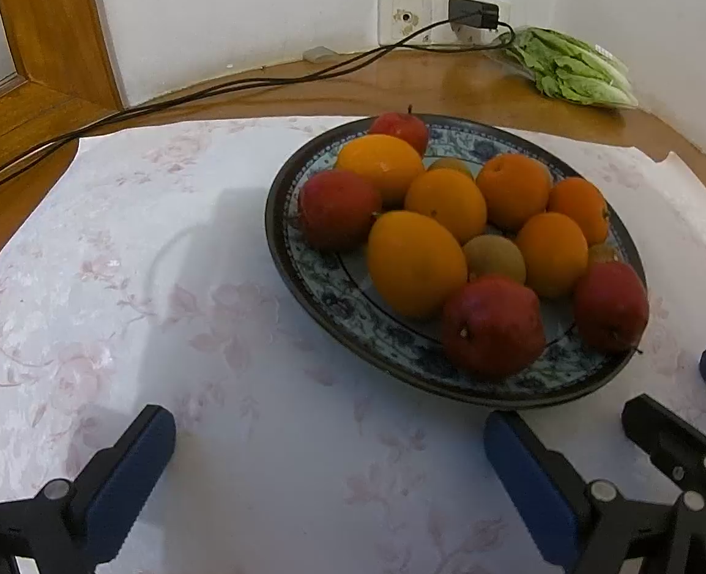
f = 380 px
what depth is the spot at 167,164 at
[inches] Roughly 8.5 inches
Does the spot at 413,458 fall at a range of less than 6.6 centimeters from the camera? No
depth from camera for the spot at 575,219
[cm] Roughly 14.0 centimeters
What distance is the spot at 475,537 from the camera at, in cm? Roughly 8.8 centimeters
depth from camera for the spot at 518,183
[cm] Roughly 14.8 centimeters
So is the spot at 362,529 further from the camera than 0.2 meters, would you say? No
